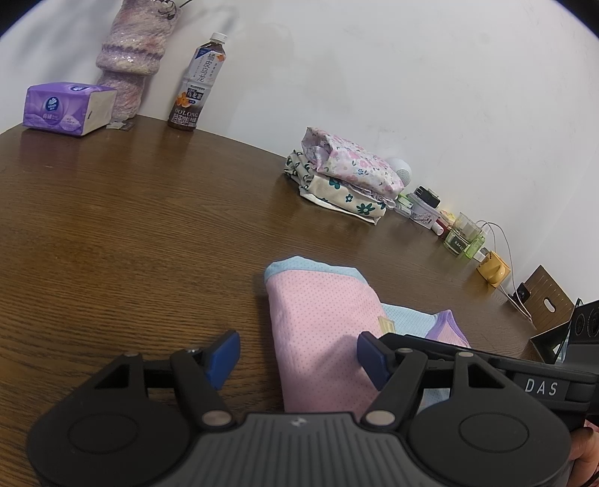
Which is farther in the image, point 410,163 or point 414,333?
point 410,163

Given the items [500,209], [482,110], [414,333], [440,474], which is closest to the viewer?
[440,474]

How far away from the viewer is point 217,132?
21.57 inches

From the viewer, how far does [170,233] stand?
22.3 cm

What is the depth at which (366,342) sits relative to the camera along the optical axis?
13.8cm

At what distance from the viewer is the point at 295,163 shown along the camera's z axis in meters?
0.472

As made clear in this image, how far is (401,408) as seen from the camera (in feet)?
0.203

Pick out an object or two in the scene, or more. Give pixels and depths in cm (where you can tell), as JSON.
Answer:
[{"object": "pink mesh garment", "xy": [321, 330]}, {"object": "brown wooden table", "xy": [112, 224], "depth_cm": 19.3}]

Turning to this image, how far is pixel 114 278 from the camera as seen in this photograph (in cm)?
15.8

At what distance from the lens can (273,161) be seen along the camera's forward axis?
0.538 m

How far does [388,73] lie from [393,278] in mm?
530

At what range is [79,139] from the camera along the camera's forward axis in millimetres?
268

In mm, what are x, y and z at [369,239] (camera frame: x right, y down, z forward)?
(113, -51, 438)

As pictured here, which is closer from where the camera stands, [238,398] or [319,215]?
[238,398]

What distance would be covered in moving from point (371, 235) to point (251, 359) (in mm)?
346

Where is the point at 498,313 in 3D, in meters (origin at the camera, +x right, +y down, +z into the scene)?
(0.459, 0.099, 0.518)

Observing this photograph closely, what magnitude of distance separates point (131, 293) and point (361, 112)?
0.650 m

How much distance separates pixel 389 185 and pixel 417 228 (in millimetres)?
296
